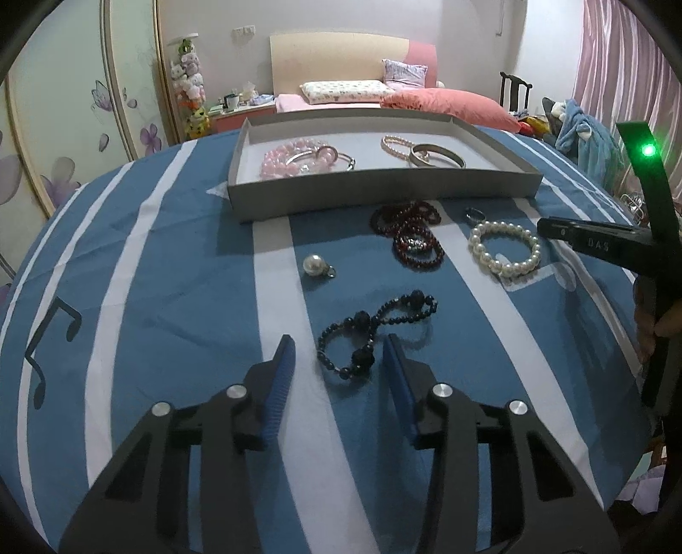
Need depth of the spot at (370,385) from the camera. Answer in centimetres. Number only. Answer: 11.7
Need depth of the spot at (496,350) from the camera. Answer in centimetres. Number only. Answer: 12.7
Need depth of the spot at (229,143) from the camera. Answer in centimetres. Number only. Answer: 31.4
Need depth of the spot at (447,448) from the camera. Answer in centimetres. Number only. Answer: 4.9
